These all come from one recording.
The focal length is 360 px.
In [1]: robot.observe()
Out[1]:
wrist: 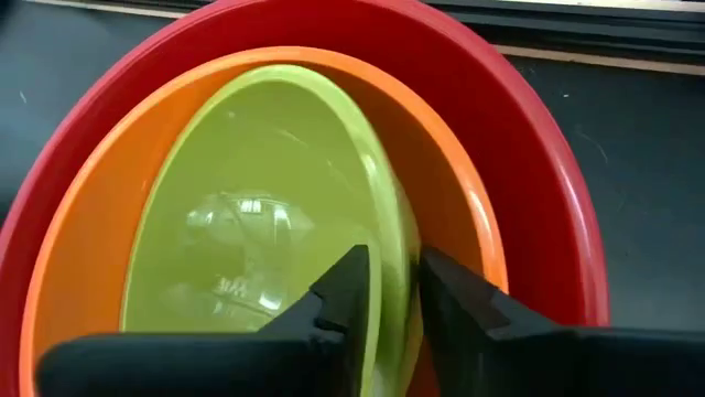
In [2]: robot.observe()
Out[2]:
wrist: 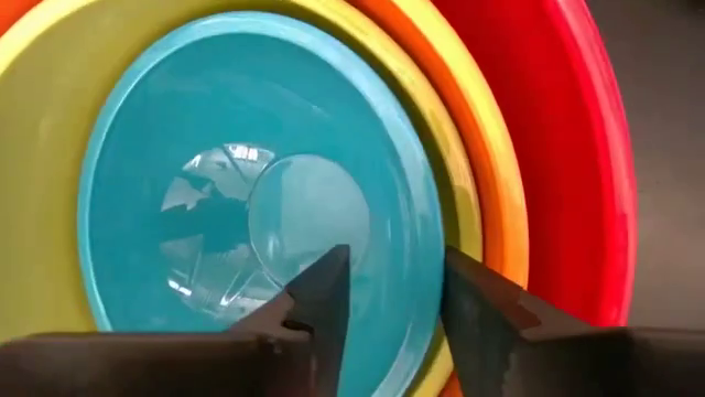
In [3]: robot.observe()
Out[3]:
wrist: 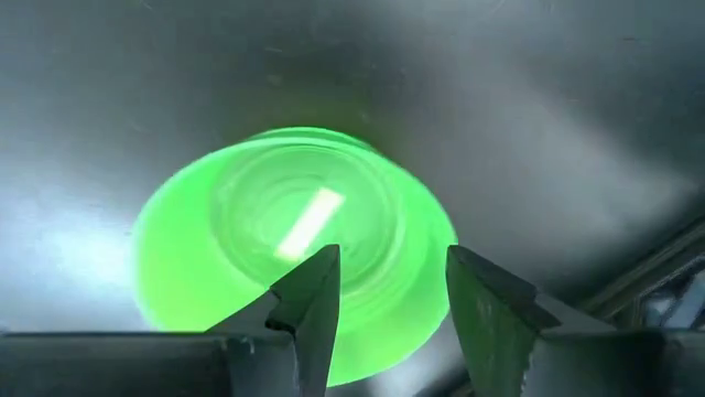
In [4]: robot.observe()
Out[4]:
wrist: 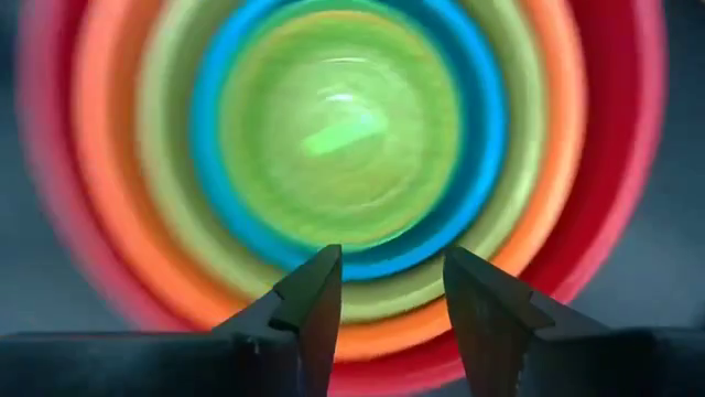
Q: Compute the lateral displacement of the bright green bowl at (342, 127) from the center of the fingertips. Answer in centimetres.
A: left: 1.7
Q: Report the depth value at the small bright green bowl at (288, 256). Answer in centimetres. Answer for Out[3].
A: 17.6
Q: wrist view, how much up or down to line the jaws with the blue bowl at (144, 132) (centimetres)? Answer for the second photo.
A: up: 3.4
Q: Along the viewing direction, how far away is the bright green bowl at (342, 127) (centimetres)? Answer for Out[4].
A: 20.2
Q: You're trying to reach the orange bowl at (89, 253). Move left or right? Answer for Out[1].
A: left
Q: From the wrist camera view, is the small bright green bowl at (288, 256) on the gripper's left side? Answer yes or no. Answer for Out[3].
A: yes
